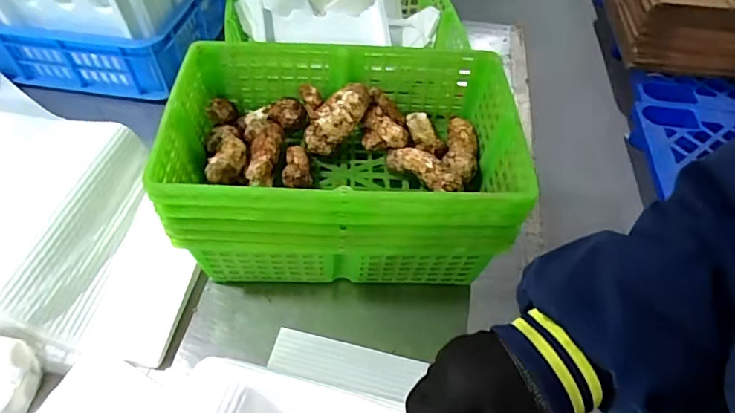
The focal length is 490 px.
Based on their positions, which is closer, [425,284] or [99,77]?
[425,284]

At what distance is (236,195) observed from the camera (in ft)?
1.33

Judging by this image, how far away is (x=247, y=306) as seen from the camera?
546 mm

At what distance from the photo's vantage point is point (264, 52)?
53.5cm

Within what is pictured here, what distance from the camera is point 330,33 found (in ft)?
2.42

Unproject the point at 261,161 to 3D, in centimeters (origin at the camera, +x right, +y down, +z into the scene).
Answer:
(-11.0, -4.7, 50.3)

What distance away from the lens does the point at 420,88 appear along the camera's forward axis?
0.58 meters

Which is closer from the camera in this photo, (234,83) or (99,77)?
(234,83)

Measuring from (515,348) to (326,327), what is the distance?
275 millimetres

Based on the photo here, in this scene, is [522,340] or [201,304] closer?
[522,340]

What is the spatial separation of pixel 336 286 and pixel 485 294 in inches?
7.25

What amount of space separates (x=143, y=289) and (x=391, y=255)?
278 millimetres

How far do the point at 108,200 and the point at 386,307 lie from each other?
13.81 inches

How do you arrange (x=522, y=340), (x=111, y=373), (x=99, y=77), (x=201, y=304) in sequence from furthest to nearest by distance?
1. (x=99, y=77)
2. (x=201, y=304)
3. (x=111, y=373)
4. (x=522, y=340)

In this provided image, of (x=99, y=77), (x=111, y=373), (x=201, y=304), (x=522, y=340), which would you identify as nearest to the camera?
(x=522, y=340)

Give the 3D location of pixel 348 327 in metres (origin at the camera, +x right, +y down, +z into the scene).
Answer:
(-0.021, 0.134, 0.535)

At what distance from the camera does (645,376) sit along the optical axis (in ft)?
0.89

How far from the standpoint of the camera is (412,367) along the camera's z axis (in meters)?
0.51

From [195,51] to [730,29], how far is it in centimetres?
174.0

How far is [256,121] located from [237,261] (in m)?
0.15

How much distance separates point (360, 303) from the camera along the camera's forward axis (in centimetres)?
55.6

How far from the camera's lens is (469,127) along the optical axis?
560 mm

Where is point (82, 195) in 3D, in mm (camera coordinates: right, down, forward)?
(-325, -12, 551)
